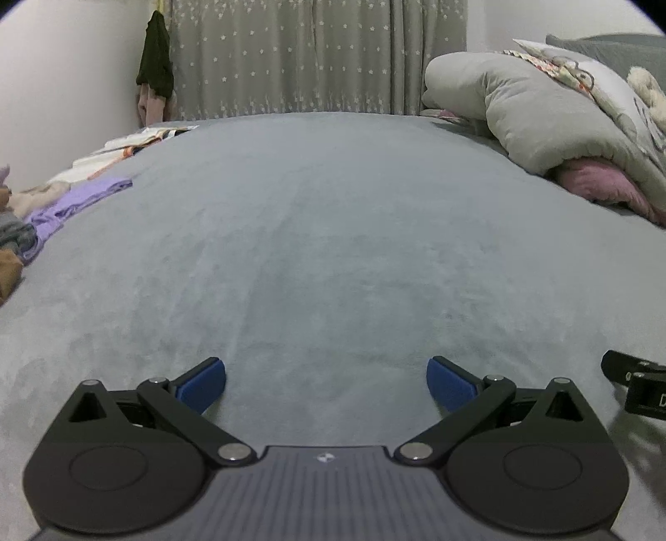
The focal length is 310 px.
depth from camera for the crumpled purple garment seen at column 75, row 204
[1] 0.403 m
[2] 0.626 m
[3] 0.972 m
1
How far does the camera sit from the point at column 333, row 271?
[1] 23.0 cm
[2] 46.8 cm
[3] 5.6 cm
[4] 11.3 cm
1
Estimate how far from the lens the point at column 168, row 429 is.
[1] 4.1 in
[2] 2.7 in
2
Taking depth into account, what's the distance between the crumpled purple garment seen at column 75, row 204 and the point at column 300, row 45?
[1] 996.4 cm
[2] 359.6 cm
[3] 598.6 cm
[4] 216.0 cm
4
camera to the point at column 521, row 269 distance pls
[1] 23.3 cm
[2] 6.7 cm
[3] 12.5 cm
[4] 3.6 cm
1
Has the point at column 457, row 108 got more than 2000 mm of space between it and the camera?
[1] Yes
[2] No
2
